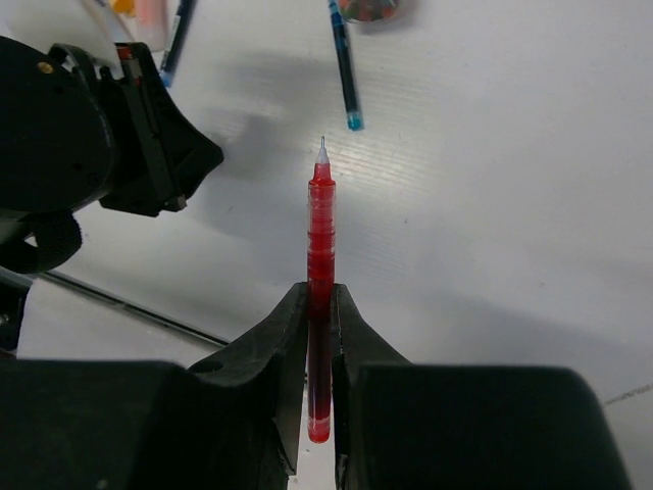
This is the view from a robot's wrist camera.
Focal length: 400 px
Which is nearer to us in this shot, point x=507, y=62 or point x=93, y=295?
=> point x=507, y=62
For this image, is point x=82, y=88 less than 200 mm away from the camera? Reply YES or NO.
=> YES
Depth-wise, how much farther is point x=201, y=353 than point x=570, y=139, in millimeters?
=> around 86 mm
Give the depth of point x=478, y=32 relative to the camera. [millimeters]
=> around 270 mm
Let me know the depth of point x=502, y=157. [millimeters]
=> around 269 mm
